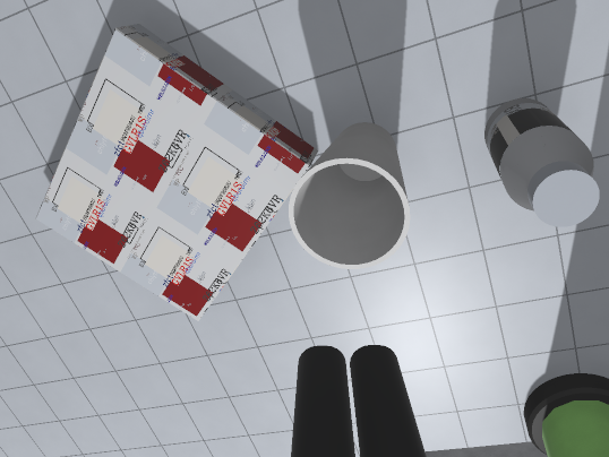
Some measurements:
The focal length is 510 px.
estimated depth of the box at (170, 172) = 373 mm.
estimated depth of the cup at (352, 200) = 353 mm.
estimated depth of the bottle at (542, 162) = 253 mm.
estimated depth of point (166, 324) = 486 mm.
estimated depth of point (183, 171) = 371 mm.
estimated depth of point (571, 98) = 331 mm.
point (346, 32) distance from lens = 340 mm.
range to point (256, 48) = 356 mm.
